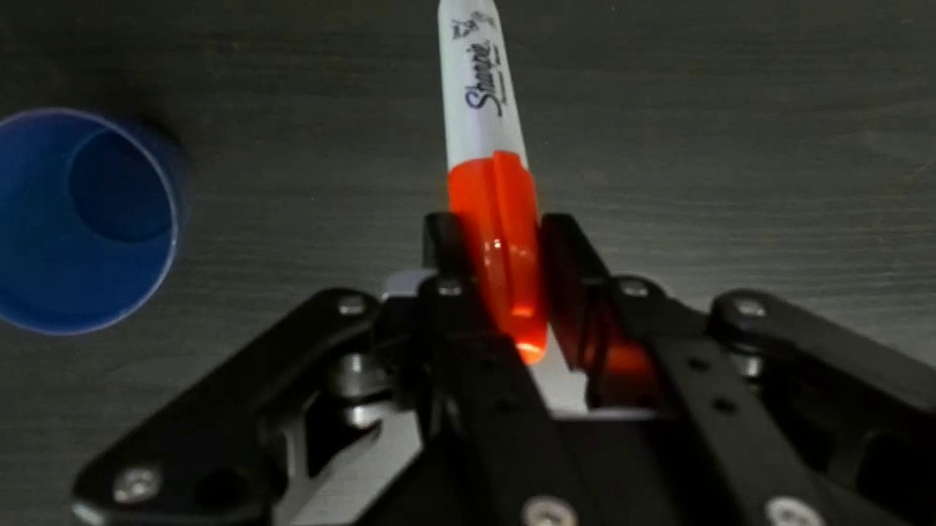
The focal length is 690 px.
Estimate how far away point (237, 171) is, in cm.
31.0
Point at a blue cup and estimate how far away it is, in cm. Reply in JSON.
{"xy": [59, 205], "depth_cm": 29.4}
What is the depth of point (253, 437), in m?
0.09
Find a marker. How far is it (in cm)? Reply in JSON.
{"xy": [492, 194], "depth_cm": 16.8}
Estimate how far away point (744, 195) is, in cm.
33.4
